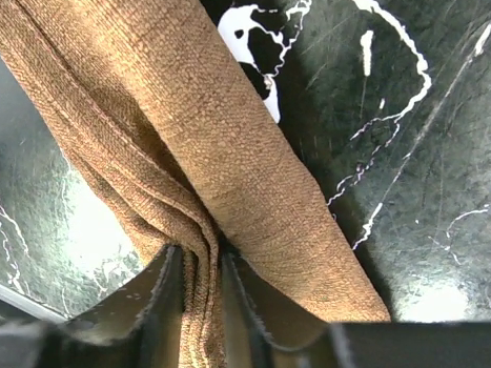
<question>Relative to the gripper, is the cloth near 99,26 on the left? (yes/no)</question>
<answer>yes</answer>
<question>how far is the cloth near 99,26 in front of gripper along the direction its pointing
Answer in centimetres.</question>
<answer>2.1</answer>
